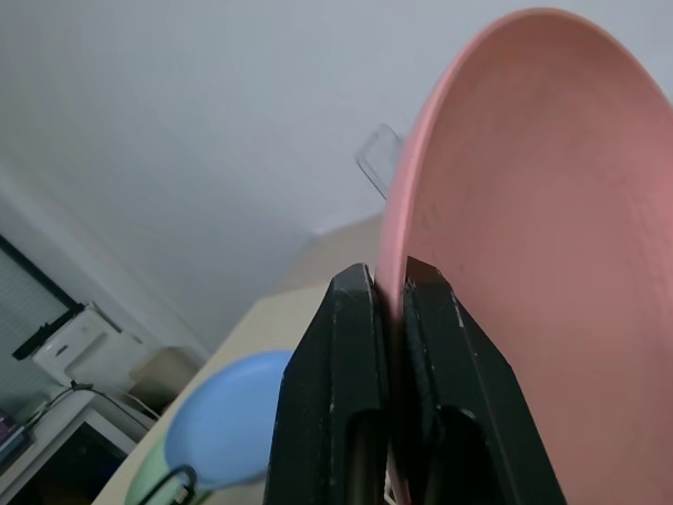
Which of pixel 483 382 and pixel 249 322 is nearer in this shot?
pixel 483 382

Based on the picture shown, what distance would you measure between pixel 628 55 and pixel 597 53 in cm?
1.8

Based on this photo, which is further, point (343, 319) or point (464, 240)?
point (464, 240)

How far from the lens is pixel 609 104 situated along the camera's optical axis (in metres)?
0.163

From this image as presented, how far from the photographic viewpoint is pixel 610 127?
6.65 inches

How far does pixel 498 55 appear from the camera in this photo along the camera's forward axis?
12.0 cm

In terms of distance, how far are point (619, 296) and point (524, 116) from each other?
86 mm

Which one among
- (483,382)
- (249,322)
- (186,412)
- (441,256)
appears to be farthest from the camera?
(249,322)

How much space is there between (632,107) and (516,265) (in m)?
0.085

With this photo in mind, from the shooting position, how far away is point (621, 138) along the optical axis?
0.172m

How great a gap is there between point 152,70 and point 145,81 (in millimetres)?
39

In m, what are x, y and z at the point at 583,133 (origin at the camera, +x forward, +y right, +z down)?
(0.164, 0.094, -0.045)

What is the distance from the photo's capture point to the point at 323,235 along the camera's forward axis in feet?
3.078

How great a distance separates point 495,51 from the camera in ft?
0.387

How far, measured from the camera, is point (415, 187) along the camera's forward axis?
0.082 meters

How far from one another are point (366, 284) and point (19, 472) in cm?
143.6

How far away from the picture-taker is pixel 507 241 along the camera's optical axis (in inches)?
5.64

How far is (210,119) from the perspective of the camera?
2.882ft

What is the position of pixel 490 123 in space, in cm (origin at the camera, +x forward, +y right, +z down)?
(13.1, 4.6, -3.9)

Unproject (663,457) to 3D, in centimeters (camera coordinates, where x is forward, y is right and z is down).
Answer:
(14.7, 11.1, 7.0)

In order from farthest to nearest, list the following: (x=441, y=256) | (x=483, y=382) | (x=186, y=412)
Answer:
(x=186, y=412) > (x=441, y=256) > (x=483, y=382)

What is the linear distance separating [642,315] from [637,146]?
0.225 feet

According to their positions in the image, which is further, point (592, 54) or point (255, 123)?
point (255, 123)
